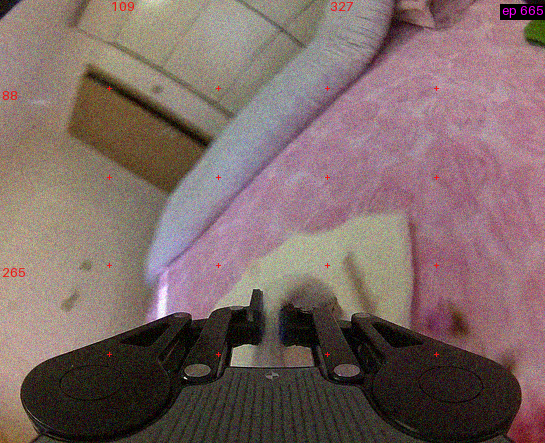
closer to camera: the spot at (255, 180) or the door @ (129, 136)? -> The spot at (255, 180).
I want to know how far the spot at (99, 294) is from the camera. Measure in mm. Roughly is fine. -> 1588 mm.
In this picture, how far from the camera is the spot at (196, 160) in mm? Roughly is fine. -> 2091 mm.
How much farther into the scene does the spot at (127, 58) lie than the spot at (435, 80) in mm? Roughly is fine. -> 1176 mm.
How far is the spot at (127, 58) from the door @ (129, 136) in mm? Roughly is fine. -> 734 mm.
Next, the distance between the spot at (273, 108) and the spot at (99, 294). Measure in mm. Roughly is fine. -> 1787 mm.
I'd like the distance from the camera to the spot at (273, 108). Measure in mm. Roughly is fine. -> 674 mm.
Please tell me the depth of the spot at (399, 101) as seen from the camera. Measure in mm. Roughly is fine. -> 377 mm.
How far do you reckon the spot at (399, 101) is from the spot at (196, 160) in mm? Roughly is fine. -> 1960 mm.
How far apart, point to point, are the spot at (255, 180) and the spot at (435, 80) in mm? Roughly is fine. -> 569 mm.
